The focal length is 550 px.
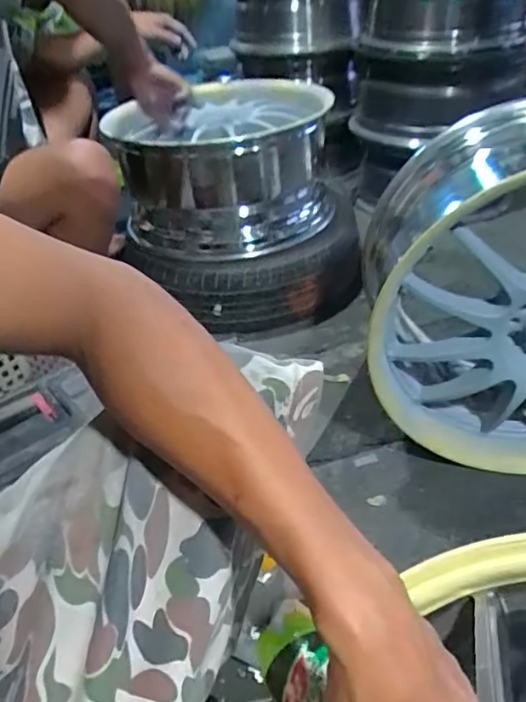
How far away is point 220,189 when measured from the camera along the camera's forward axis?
44.54 inches

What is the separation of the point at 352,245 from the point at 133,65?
1.827 ft

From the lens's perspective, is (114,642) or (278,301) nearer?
(114,642)

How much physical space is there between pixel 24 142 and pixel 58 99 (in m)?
0.243

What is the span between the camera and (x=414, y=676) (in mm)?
262

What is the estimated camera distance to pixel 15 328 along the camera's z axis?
279mm

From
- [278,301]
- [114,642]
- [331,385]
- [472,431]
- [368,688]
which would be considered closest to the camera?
[368,688]

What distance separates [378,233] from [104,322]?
0.795m

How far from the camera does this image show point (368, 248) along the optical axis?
106.1cm

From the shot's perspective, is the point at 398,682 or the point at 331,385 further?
the point at 331,385

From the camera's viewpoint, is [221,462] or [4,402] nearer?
[221,462]

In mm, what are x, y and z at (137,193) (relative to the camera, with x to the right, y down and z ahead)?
(-278, -349, 1223)

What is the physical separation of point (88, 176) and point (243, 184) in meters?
0.373

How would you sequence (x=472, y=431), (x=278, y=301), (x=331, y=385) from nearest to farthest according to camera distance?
(x=472, y=431) < (x=331, y=385) < (x=278, y=301)

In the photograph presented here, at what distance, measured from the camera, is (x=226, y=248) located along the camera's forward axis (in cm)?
116.6

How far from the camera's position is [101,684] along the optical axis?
295mm

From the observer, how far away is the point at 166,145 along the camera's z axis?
1.028 m

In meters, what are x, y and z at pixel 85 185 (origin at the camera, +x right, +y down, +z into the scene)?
(-0.282, -0.264, 0.879)

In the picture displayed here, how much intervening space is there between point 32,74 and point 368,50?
927mm

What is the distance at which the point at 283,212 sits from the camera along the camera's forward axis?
1185mm

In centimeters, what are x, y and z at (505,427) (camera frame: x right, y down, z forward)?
(39.4, 12.4, 89.4)

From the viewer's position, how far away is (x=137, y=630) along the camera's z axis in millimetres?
319

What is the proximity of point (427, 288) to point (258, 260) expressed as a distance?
1.587ft
